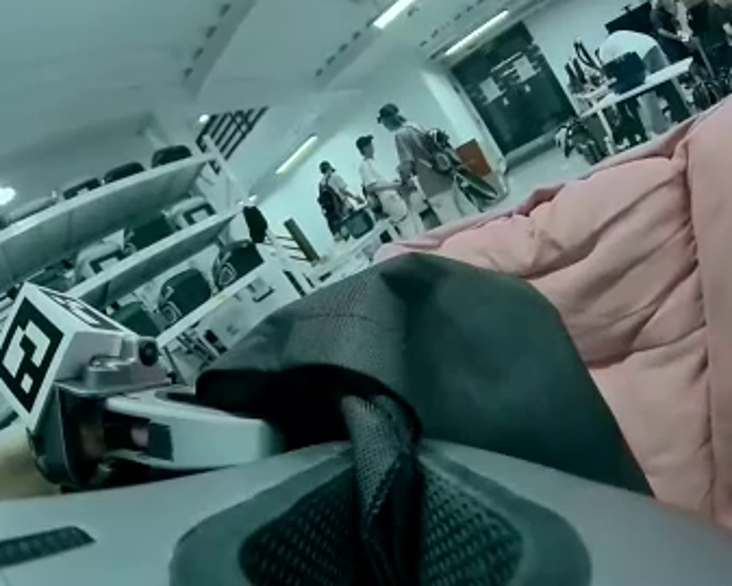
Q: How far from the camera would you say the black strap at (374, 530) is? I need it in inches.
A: 3.6 inches
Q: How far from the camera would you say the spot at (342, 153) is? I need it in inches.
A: 186.9 inches
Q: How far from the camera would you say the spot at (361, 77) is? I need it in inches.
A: 169.4 inches
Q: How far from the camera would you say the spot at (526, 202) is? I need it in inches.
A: 16.9 inches
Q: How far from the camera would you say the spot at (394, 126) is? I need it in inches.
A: 111.4 inches
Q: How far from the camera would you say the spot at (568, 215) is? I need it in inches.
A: 14.0 inches
